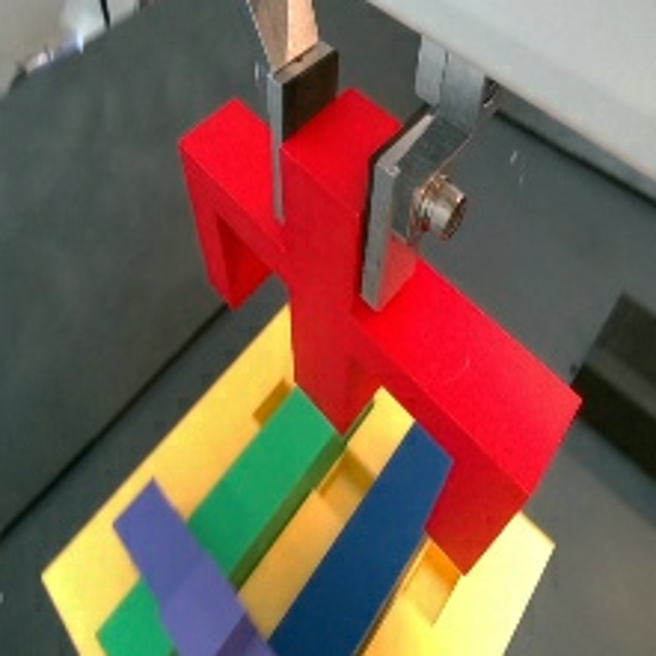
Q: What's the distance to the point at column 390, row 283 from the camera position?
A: Approximately 13.4 centimeters.
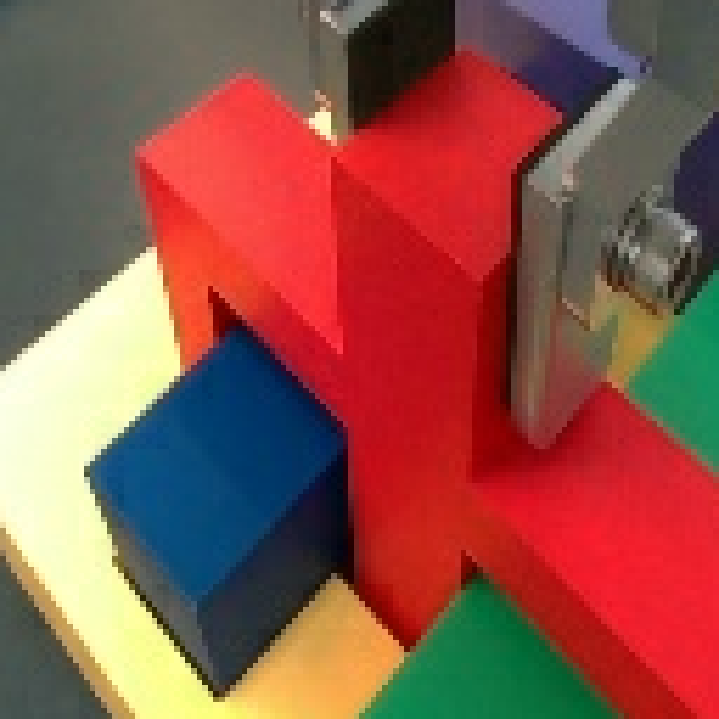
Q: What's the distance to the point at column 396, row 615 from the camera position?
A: Approximately 18.8 centimeters.
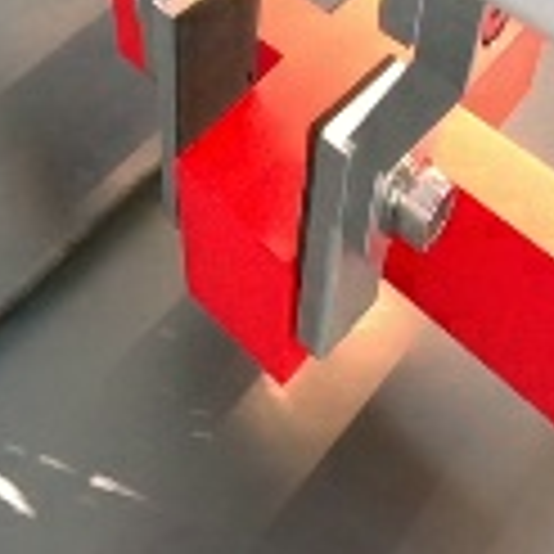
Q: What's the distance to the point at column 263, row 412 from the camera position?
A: Approximately 20.9 centimeters.
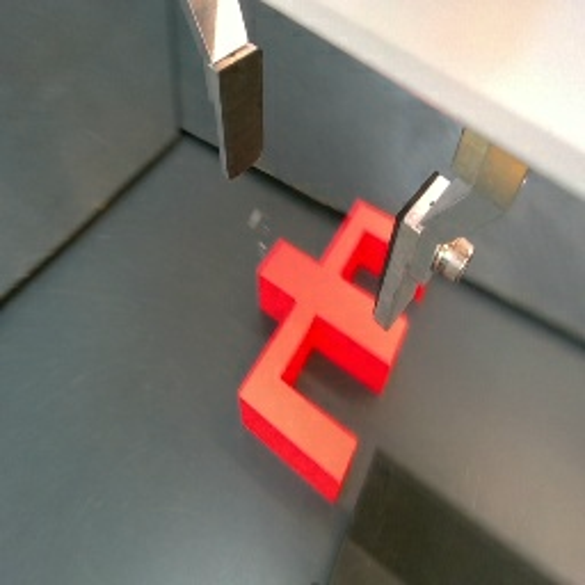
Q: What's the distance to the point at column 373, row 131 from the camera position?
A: Approximately 30.2 centimeters.
